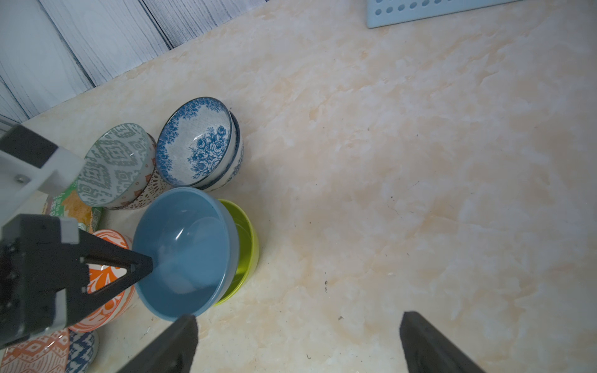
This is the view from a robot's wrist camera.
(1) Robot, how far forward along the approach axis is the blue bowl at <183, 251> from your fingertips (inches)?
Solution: 4.7 in
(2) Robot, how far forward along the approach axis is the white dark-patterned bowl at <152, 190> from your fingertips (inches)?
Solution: 7.8 in
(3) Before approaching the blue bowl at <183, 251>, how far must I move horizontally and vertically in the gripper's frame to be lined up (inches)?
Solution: 5.0 in left; 2.8 in down
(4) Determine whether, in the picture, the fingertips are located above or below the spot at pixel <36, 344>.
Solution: above
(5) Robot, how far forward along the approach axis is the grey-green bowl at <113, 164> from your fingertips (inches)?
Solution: 9.1 in
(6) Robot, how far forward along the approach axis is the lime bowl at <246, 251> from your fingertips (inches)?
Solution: 4.5 in
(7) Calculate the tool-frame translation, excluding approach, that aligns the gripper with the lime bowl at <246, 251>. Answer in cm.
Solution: 5.5 cm left; 6.7 cm down
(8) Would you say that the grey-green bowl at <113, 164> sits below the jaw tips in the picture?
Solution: no
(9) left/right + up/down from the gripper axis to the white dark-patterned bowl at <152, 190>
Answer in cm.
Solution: 20.2 cm left; 3.9 cm down
